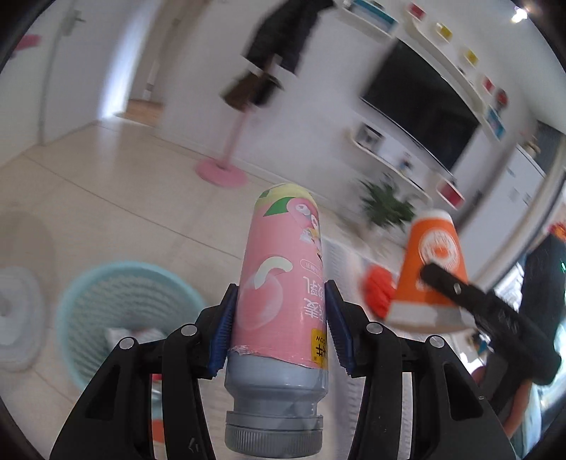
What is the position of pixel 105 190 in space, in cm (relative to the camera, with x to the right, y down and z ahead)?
(-90.9, -22.3, 82.7)

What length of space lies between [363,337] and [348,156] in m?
1.70

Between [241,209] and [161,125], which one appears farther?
[161,125]

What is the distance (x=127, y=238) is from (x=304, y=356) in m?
0.91

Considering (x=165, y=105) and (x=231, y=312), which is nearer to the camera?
(x=231, y=312)

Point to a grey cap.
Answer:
(275, 435)

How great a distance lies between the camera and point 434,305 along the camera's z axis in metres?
0.14

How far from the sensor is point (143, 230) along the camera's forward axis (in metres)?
0.79

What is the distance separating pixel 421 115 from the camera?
4.099 feet

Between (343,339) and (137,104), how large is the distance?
129.16 inches

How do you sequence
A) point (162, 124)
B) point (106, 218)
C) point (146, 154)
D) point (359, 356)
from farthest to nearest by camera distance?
1. point (162, 124)
2. point (146, 154)
3. point (106, 218)
4. point (359, 356)

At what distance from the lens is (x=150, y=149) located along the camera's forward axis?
4.323 ft

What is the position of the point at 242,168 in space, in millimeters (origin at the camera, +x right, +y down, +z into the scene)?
(-321, -516, 1652)

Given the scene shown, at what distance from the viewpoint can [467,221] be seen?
1599mm

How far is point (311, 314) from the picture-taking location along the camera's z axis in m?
0.09

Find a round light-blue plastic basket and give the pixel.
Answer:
(88, 290)

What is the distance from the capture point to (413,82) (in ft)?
3.63

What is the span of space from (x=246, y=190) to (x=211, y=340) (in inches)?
56.14

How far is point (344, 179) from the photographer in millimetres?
1686
